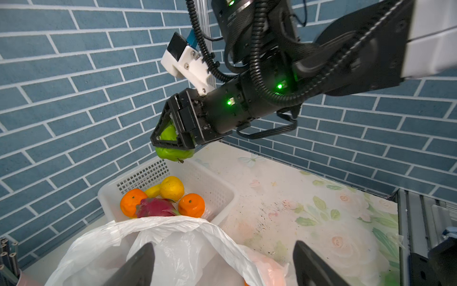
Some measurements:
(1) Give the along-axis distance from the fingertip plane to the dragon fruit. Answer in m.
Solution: 0.254 metres
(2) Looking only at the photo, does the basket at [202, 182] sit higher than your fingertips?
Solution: yes
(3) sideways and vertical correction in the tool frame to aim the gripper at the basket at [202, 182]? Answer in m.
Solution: 0.058 metres left, 0.204 metres down
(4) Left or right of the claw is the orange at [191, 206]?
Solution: left
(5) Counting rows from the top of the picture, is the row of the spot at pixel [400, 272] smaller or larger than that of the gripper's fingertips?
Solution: larger
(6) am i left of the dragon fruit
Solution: no
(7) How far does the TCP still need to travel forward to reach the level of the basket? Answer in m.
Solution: 0.353 metres
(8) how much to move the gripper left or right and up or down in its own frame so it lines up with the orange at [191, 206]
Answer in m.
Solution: 0.084 metres left, 0.234 metres down
